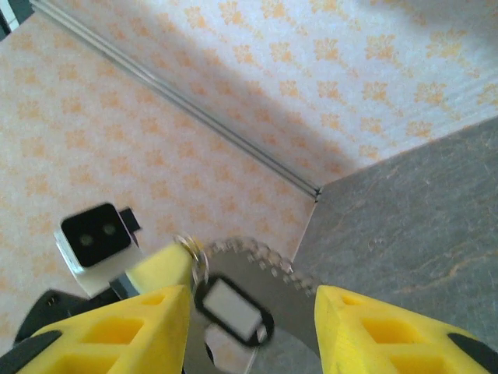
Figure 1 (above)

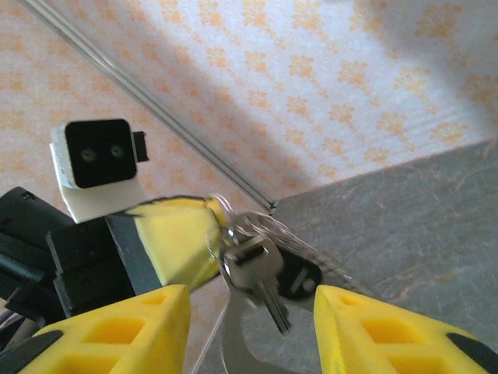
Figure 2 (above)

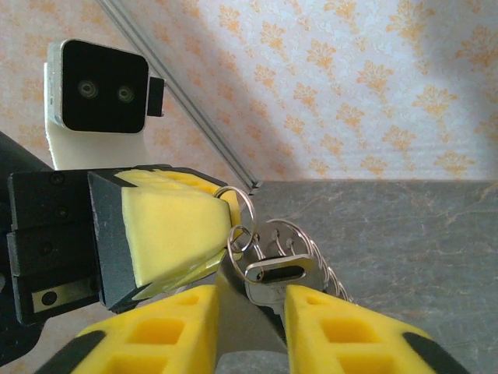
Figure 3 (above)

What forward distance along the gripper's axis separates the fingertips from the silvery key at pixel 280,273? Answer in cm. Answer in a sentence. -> The remaining forward travel before the fingers are even with the silvery key at pixel 280,273 is 0.7 cm.
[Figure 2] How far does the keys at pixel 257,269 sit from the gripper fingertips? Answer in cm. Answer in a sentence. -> The distance from the fingertips to the keys at pixel 257,269 is 4.2 cm.
